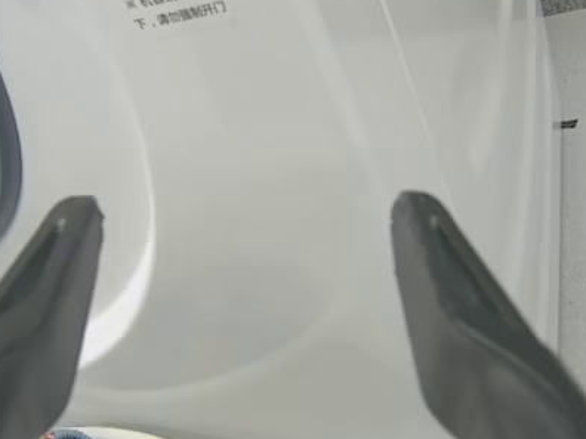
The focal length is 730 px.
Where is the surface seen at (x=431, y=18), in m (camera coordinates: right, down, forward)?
(0.056, -0.082, 0.292)

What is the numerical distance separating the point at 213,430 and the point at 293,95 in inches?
9.68

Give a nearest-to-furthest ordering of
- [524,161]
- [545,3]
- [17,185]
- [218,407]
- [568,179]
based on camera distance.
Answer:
[17,185] → [218,407] → [524,161] → [568,179] → [545,3]

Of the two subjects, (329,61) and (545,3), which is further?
(545,3)

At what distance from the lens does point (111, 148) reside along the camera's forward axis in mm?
282

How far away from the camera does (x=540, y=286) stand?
1.768 feet

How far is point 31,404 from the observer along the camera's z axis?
0.08m

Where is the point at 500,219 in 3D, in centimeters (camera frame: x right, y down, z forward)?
(11.1, -0.1, 40.3)

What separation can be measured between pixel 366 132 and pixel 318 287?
0.08 m

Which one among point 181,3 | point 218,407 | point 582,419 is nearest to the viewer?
point 582,419

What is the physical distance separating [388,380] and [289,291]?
2.53 inches

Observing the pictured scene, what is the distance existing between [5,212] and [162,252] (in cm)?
10.2

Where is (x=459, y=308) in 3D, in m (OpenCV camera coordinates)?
(0.019, 0.010, 0.086)

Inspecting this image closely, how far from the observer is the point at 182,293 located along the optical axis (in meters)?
0.31

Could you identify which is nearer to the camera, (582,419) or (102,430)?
(582,419)

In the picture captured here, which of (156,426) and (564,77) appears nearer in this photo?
(156,426)

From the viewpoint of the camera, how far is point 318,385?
33.8cm

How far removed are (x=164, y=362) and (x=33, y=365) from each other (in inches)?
11.29

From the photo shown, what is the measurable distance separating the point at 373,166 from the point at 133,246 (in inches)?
5.40

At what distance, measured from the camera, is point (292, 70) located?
20.7 cm

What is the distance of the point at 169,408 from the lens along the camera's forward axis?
0.40 metres

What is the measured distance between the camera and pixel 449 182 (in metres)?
0.30

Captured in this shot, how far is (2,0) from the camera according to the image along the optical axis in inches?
9.43
